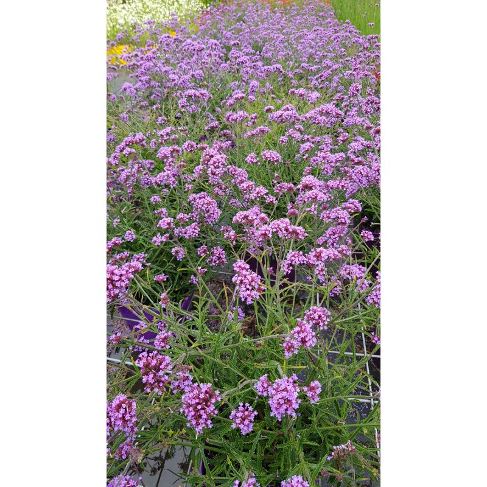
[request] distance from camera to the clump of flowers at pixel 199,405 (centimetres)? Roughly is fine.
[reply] 53 centimetres
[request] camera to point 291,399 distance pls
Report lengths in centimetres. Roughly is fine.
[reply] 53 centimetres
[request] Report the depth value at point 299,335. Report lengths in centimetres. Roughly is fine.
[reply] 56 centimetres
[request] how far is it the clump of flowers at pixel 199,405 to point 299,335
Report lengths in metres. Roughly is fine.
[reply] 0.13 metres
